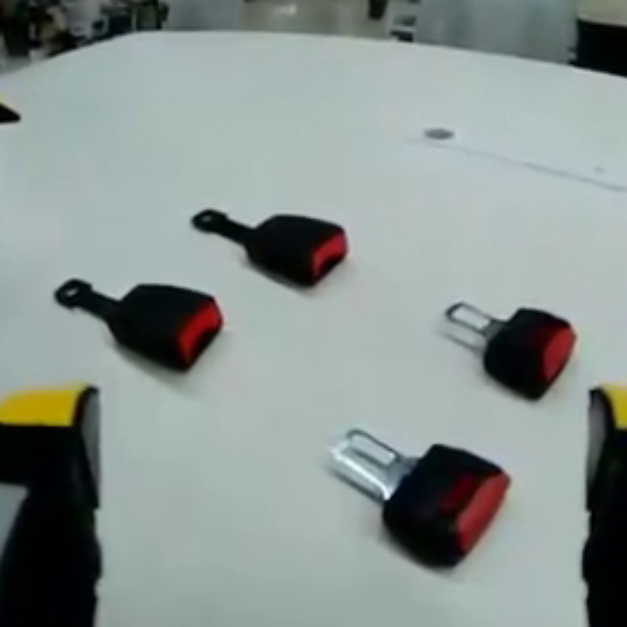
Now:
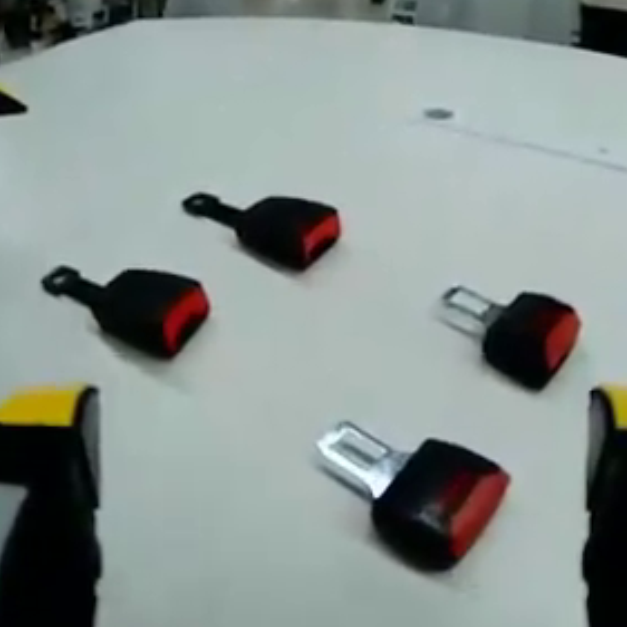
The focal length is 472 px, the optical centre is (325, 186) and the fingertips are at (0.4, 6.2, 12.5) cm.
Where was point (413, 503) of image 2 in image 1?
[420, 504]
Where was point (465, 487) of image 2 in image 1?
[468, 490]
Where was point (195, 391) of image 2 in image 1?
[209, 401]
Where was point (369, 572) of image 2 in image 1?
[377, 571]
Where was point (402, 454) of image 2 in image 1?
[410, 459]
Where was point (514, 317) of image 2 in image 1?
[513, 331]
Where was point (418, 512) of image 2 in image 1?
[426, 512]
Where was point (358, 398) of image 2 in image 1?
[366, 408]
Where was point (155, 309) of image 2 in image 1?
[171, 323]
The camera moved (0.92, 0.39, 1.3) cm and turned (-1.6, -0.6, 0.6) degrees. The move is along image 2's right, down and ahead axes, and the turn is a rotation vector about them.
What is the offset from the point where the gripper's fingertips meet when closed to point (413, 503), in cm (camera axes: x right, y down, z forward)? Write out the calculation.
Match in image 1: (420, 504)
Lens distortion: too large to triangulate
Depth: about 15.5 cm
Right of the camera: about 3.5 cm
Down from the camera: about 12.6 cm
Offset = (right, down, depth) - fingertips = (3.5, 12.6, 15.5) - (0.4, 6.2, 12.5) = (3.1, 6.4, 3.0) cm
Would closing now pinch that exact spot? no
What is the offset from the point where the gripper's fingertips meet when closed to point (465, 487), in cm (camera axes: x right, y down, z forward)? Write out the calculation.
Match in image 1: (468, 490)
Lens distortion: too large to triangulate
Depth: about 15.7 cm
Right of the camera: about 5.7 cm
Down from the camera: about 12.2 cm
Offset = (right, down, depth) - fingertips = (5.7, 12.2, 15.7) - (0.4, 6.2, 12.5) = (5.3, 6.0, 3.2) cm
Would closing now pinch that exact spot? no
